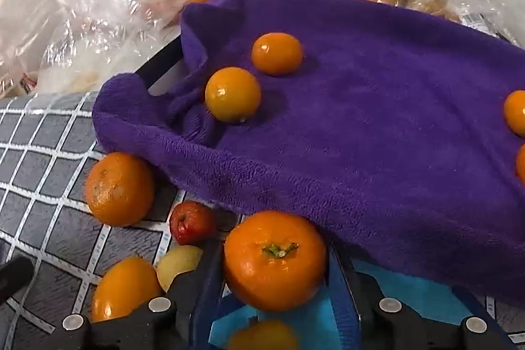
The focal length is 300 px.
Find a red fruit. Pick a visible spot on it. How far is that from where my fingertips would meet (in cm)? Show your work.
Where the fingertips would meet: at (277, 254), depth ≈ 12.9 cm
Red fruit: at (192, 220), depth ≈ 12.9 cm
Ahead = object depth - fingertip depth = 12.9 - 12.9 = 0.0 cm
Right of the fingertips ≈ -3.8 cm
Down from the fingertips ≈ -1.5 cm
Straight-line distance = sqrt(ahead^2 + right^2 + down^2) = sqrt(0.0^2 + (-3.8)^2 + (-1.5)^2) = 4.1 cm
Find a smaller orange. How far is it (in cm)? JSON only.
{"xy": [278, 53], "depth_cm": 19.2}
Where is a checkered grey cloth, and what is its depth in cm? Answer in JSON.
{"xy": [21, 187], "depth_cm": 17.2}
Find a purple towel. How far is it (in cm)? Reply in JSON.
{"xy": [388, 142], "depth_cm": 16.4}
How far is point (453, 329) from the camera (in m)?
0.066
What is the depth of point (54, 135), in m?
0.197
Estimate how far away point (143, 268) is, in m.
0.115
